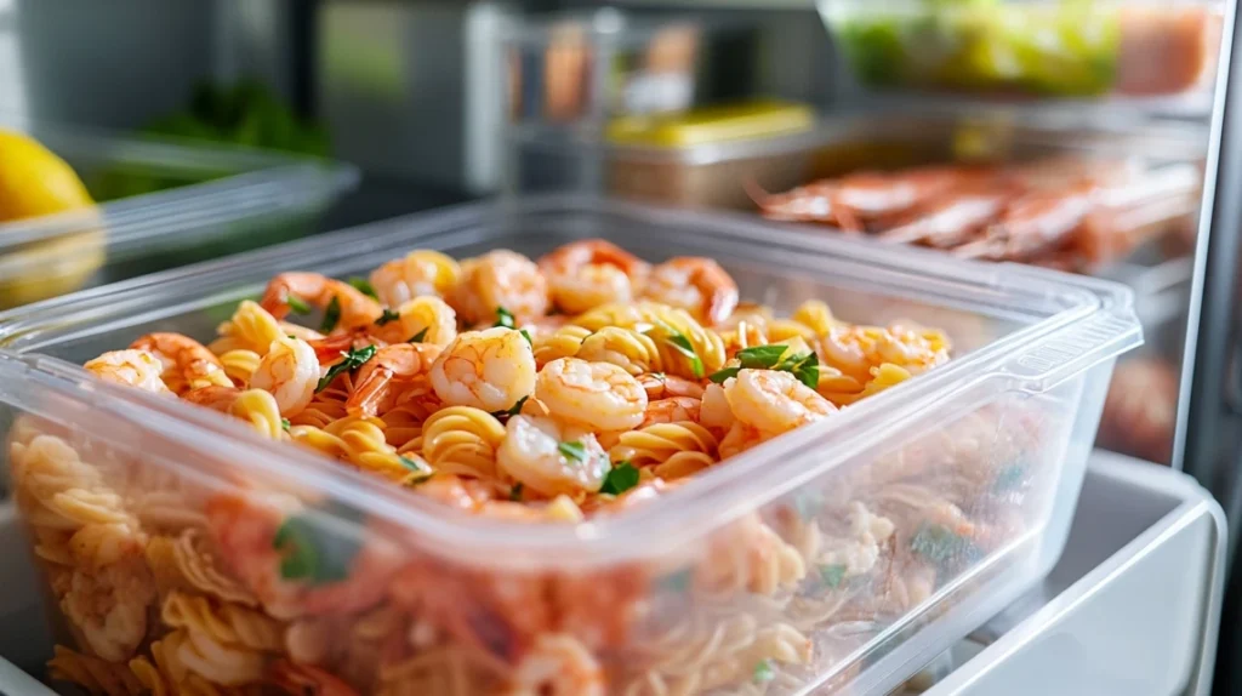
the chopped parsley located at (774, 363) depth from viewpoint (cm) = 51.3
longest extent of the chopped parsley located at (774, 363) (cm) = 2.8
